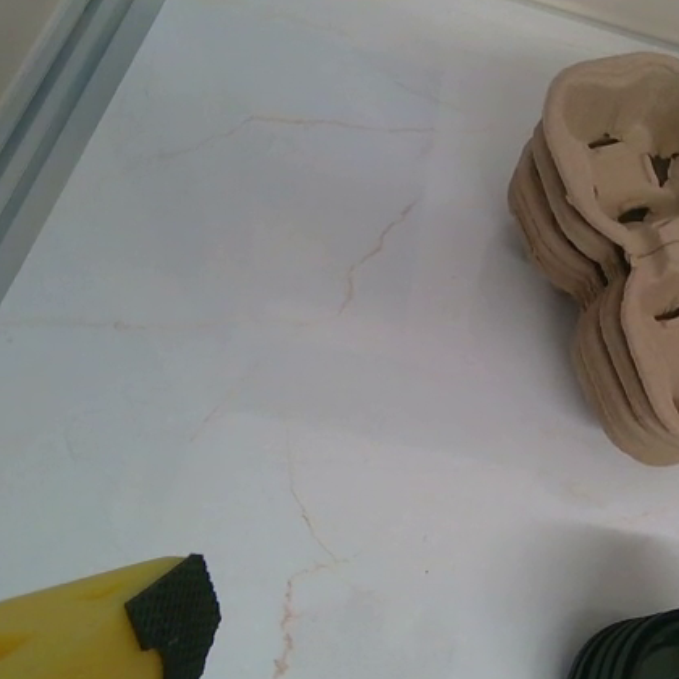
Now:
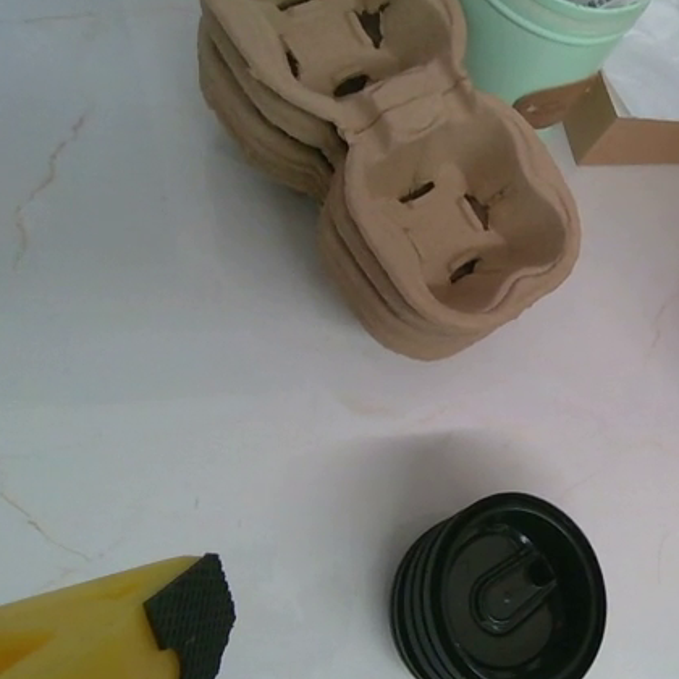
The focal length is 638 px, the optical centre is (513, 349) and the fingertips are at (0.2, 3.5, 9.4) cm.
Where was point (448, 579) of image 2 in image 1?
[633, 678]
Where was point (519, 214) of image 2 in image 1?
out of view
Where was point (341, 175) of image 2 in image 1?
[618, 290]
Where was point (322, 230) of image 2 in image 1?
[583, 331]
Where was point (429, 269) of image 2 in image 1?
[673, 384]
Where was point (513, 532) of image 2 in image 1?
out of view
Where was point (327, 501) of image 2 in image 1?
[528, 571]
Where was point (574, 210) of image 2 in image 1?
out of view
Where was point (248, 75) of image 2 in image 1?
[561, 198]
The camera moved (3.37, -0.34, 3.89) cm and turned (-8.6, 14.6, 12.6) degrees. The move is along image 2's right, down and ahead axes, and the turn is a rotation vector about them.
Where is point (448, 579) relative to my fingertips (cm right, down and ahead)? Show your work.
Same point in image 1: (633, 678)
Lens distortion: small
With the camera's turn undone = (633, 678) rotated by (8.6, -14.6, -12.6) degrees = (521, 545)
Parallax in x = 521 - 448 = 73 px
Pixels from centre = 521 - 513 = 8 px
Depth = (focal length · move right - pixels from centre · move ahead) / parallax = (638 · 3.37 - 8 · 3.89) / 73 = (2150.06 - 31.12) / 73 = 2118.94 / 73 = 29.0 cm
Right of the camera = (x - centre x) · depth / focal length = (448 - 513) · 29.0 / 638 = -3.0 cm
Down from the camera = (y - centre y) · depth / focal length = (579 - 349) · 29.0 / 638 = 10.5 cm
Offset = (right, down, depth) - fingertips = (-3.0, 10.5, 29.0) - (0.2, 3.5, 9.4) = (-3.2, 7.0, 19.6) cm
Would closing now pinch that exact spot? no
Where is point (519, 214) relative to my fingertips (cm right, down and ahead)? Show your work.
Same point in image 1: out of view, so can't triangulate
Depth by eye ≈ 32.7 cm
Right of the camera = (x - centre x) · depth / focal length = (519 - 513) · 32.7 / 638 = 0.3 cm
Down from the camera = (y - centre y) · depth / focal length = (214 - 349) · 32.7 / 638 = -6.9 cm
Offset = (right, down, depth) - fingertips = (0.3, -6.9, 32.7) - (0.2, 3.5, 9.4) = (0.1, -10.4, 23.3) cm
Would closing now pinch that exact spot? no
